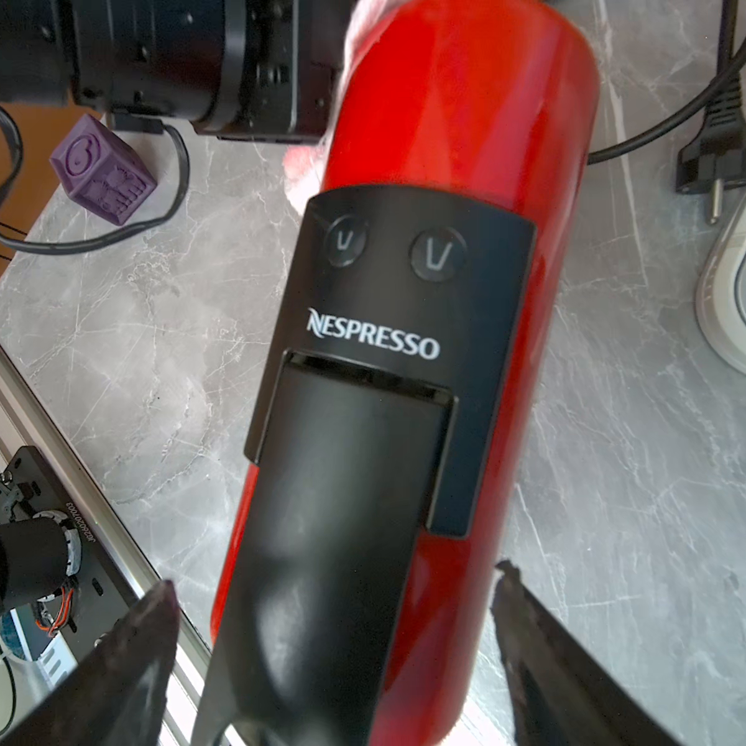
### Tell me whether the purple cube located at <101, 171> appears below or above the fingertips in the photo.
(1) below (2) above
2

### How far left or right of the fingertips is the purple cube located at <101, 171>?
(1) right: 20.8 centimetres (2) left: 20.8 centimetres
2

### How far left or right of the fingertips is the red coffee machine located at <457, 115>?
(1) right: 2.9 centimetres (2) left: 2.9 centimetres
1

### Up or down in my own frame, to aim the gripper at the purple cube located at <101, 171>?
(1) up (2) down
1

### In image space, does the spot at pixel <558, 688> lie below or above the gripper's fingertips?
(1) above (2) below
2

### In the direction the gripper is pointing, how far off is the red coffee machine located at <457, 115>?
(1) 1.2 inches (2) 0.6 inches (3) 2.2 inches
3

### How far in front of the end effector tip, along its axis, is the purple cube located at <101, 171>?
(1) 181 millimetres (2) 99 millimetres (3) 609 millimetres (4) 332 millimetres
4

